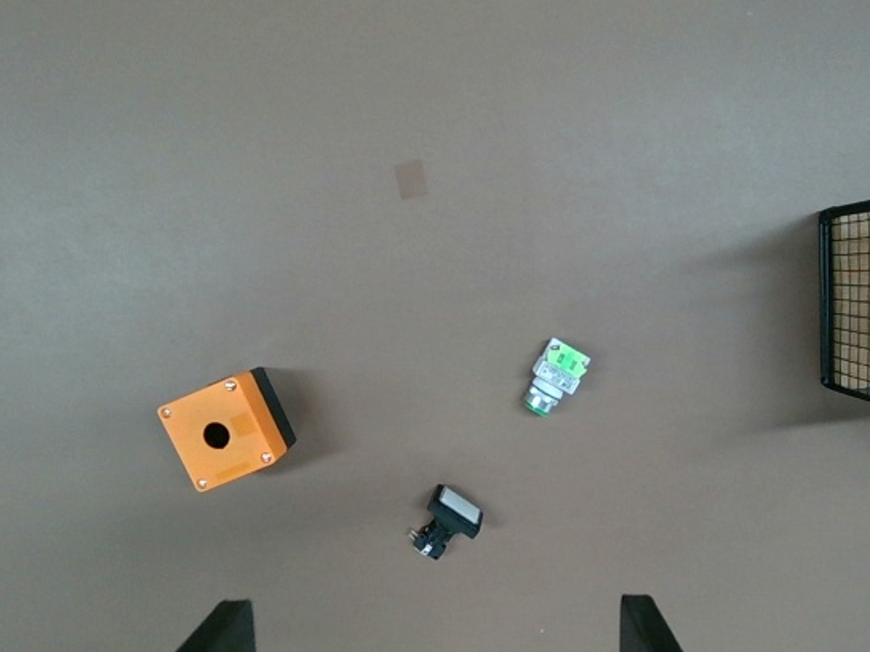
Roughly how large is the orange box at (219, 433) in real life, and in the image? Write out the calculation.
Actual size ≈ 8.8 cm
Endpoints: (178, 452), (280, 407)
Size in pixels = √((280 − 178)² + (452 − 407)²) = 111 px
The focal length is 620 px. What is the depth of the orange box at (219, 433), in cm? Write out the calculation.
Depth = focal length × actual size / size in pixels = 620 × 8.8 / 111 = 49.2 cm
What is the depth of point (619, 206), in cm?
52.8
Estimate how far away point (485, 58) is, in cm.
50.7
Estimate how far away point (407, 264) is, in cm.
53.4
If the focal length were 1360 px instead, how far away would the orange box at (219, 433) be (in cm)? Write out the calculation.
Depth = focal length × actual size / size in pixels = 1360 × 8.8 / 111 = 107.8 cm
